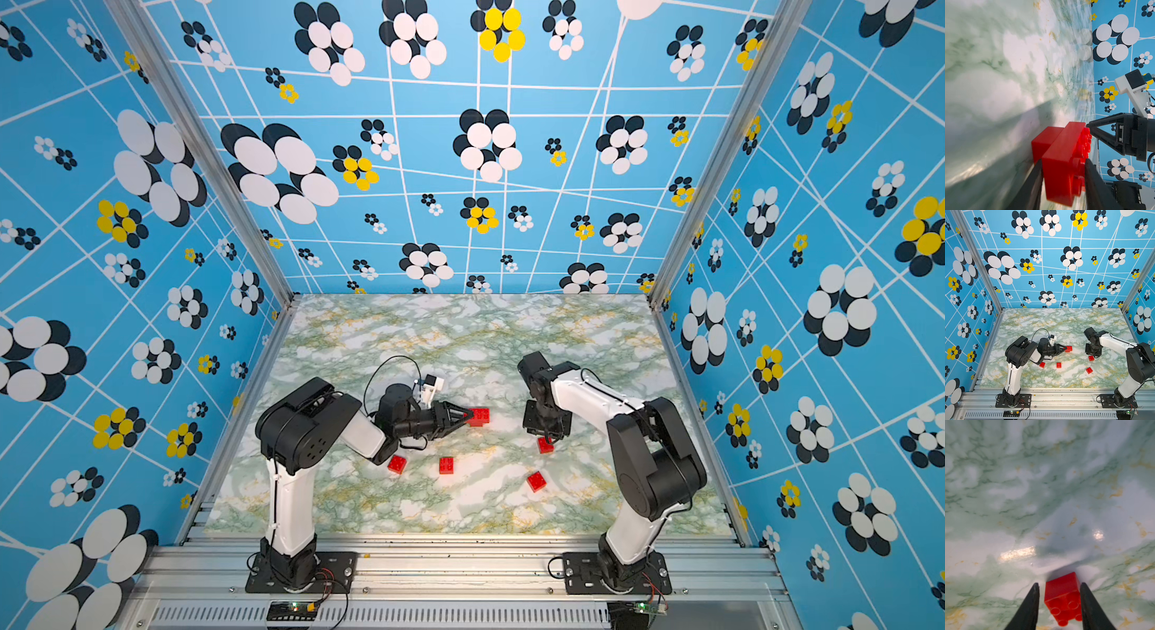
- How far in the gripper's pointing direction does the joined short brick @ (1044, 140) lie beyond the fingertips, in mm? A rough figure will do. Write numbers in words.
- Fourteen millimetres
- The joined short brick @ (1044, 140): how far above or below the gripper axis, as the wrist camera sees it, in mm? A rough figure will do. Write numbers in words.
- Up by eleven millimetres
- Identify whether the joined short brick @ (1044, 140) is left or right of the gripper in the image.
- Left
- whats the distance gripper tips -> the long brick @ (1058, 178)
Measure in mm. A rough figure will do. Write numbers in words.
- Eighteen millimetres
